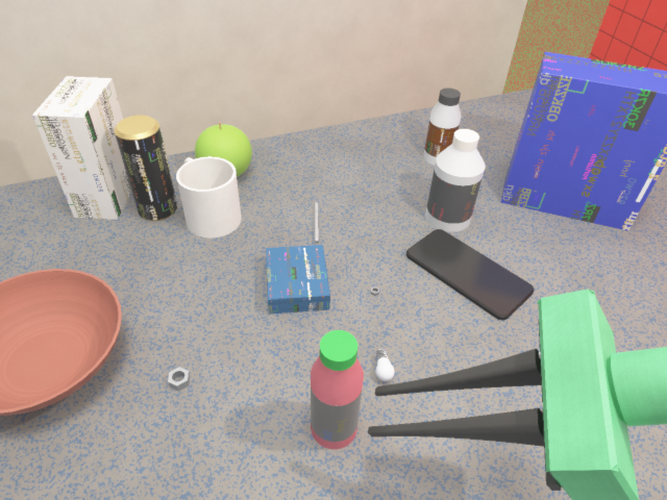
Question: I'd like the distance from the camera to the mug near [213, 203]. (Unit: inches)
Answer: 25.9

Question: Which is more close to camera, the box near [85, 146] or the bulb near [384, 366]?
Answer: bulb

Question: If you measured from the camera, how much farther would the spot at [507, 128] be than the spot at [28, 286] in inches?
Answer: 13.3

